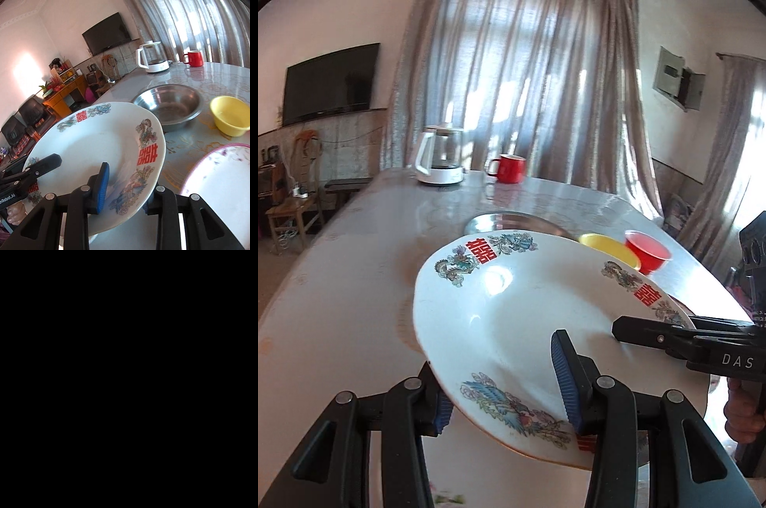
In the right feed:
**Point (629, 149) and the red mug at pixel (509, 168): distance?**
1543 mm

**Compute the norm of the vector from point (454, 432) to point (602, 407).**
145 mm

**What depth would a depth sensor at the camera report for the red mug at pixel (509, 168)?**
732 mm

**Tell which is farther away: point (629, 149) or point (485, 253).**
point (629, 149)

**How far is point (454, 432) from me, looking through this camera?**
148 mm

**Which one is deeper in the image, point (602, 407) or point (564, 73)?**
point (564, 73)

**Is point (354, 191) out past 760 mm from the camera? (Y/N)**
Y

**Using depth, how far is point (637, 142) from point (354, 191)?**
2327 mm

